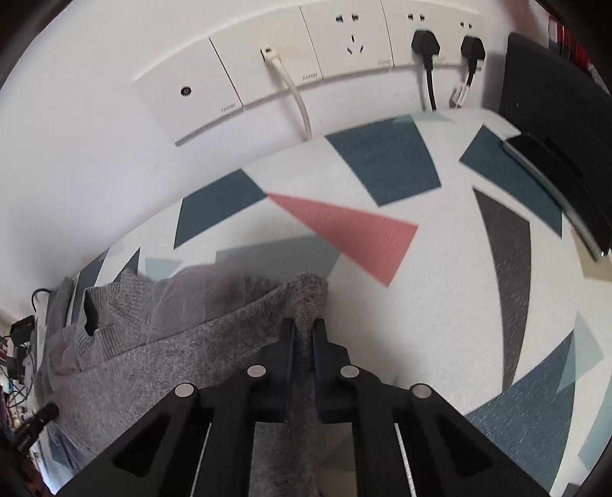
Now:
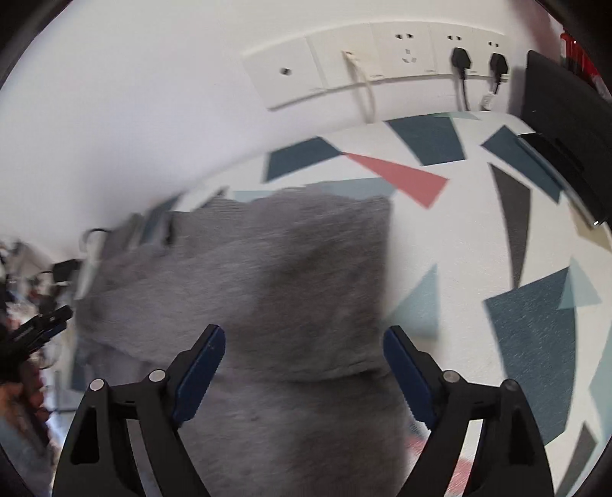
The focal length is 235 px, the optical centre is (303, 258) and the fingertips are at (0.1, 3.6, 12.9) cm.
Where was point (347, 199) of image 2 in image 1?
[268, 282]
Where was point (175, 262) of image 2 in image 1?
[98, 358]
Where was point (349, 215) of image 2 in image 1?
[266, 315]
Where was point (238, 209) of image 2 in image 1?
[144, 295]
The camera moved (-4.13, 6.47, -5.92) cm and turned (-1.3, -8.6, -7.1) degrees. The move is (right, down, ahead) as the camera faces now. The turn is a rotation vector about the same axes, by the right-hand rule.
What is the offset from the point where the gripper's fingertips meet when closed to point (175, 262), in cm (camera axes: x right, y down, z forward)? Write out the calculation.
Match in image 1: (98, 358)
Lens distortion: too large to triangulate
Estimated depth ≈ 24.0 cm
Right of the camera ≈ -14.7 cm
Down from the camera ≈ 0.4 cm
From the fingertips = (right, down, depth) - fingertips = (-14.7, 0.4, 24.0) - (0.1, 3.6, 12.9) = (-14.8, -3.2, 11.1) cm
Is that point where the fingertips would close? no
